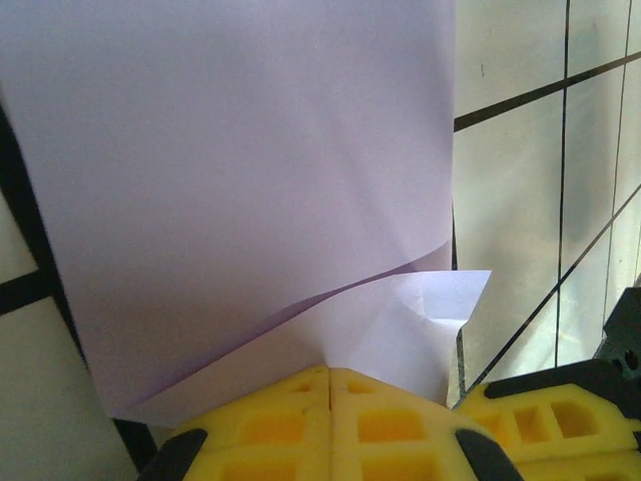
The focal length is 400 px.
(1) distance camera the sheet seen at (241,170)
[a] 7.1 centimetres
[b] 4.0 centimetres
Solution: a
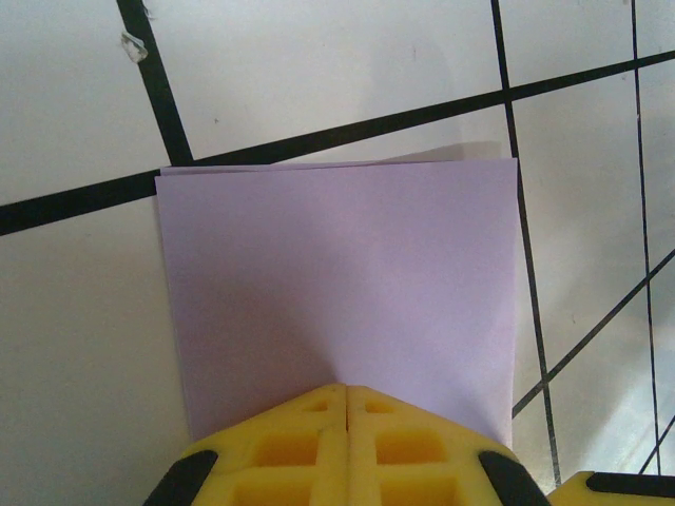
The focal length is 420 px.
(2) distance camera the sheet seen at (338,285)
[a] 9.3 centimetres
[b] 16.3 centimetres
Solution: a
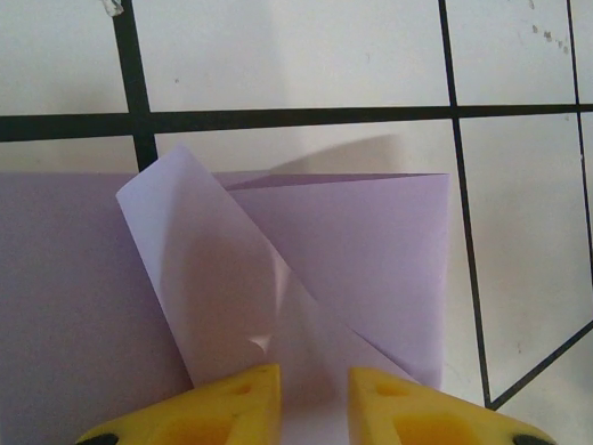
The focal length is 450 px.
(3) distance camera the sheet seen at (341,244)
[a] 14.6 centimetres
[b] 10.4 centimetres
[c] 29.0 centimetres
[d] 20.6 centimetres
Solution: b
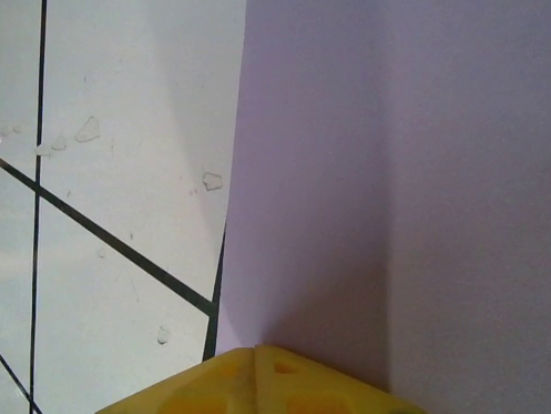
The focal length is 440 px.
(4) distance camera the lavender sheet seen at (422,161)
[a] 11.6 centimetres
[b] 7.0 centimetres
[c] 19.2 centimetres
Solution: b
